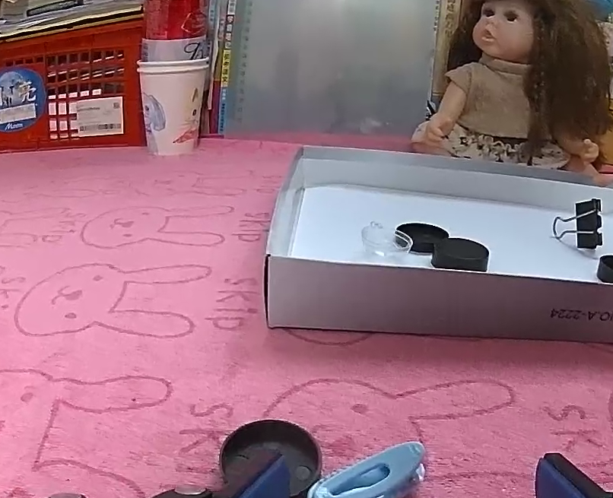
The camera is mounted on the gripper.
### what depth is the light blue hair clip at (x=368, y=480) at
a) 24 inches
b) 3 inches
c) 12 inches
d) 6 inches
d

### Checking: how far is the spot at pixel (x=36, y=45) from my camera right now?
a) 23 inches
b) 13 inches
a

### Relative to the camera, is the spot at pixel (x=208, y=0) farther off than the pink table at (x=41, y=379)?
a) No
b) Yes
b

### Depth of the spot at pixel (x=359, y=24) from the viewer?
a) 53 inches
b) 24 inches
b

